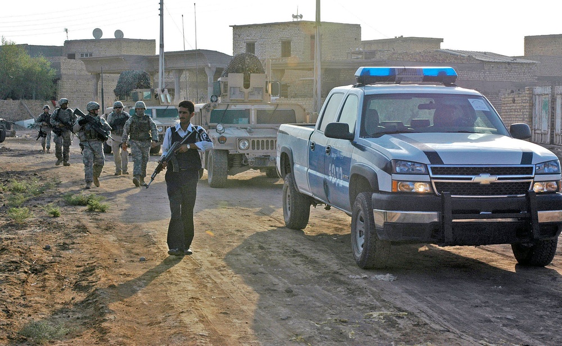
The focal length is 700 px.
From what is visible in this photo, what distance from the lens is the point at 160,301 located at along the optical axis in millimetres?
5676

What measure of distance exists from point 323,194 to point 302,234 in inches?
46.3

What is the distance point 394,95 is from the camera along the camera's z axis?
729 cm

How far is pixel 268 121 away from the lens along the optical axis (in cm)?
1559

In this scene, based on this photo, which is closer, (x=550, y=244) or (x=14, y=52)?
(x=550, y=244)

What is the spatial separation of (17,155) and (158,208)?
1390cm

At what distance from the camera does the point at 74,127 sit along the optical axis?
13555 mm

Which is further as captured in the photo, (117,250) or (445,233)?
(117,250)

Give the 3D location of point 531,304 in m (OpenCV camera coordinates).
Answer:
(1.97, 1.04, 5.52)

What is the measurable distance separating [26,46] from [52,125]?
60283 millimetres

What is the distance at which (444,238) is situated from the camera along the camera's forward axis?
6.02 meters

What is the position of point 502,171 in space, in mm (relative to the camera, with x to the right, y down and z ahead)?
(1912, -15, 6039)

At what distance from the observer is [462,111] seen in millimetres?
7273

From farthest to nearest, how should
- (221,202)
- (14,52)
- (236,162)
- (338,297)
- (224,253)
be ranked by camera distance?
(14,52) > (236,162) > (221,202) > (224,253) > (338,297)

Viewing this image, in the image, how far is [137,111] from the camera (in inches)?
549

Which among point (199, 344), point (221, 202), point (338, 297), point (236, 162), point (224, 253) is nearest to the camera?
point (199, 344)

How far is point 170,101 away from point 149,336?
2033 centimetres

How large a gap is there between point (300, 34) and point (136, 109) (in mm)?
39081

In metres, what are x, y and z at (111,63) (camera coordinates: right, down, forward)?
(-10.93, -7.07, 45.19)

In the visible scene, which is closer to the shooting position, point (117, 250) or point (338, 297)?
point (338, 297)

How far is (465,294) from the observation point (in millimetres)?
5840

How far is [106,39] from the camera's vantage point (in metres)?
67.1

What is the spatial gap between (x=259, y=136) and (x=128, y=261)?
7287 millimetres
